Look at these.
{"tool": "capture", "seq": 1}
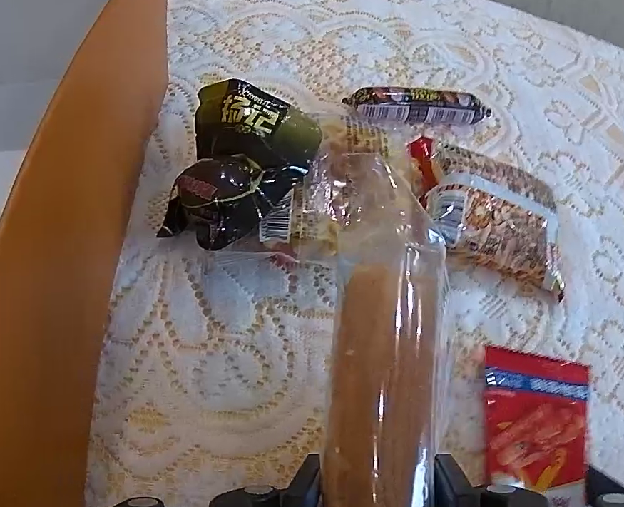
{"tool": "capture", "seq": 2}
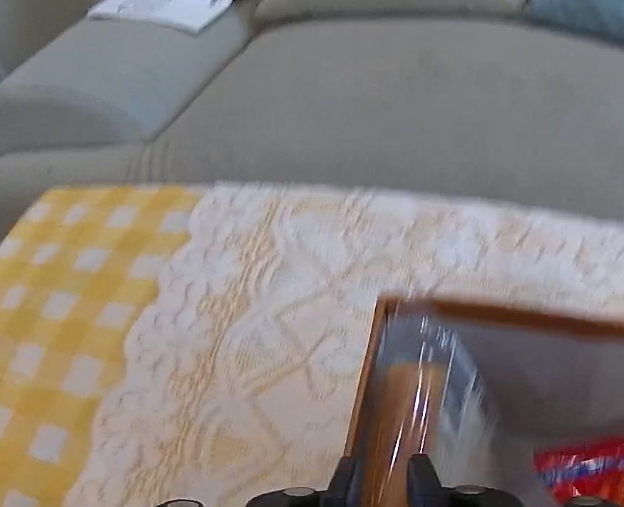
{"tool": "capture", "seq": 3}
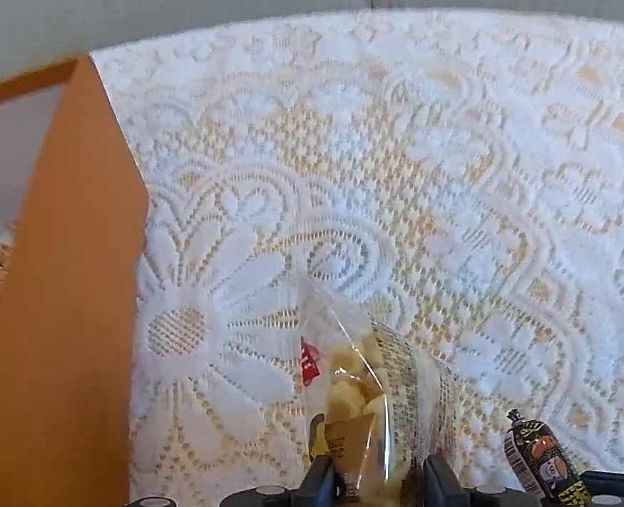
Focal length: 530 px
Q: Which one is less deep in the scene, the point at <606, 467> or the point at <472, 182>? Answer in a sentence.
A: The point at <606, 467> is in front.
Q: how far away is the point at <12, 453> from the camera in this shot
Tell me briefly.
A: 0.146 m, roughly.
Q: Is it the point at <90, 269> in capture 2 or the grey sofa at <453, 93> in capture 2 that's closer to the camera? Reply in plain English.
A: The point at <90, 269> in capture 2, by the look of it.
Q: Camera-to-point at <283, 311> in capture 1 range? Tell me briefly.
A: About 0.257 m.
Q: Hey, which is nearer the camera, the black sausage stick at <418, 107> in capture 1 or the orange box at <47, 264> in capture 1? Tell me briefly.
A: the orange box
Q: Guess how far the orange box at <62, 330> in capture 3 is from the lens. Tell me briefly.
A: Maybe 0.200 m.
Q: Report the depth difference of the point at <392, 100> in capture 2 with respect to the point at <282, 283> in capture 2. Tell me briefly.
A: About 0.193 m further away.
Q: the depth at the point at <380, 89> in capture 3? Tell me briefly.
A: Around 0.390 m.
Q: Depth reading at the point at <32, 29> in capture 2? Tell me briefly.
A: 2.037 m, roughly.
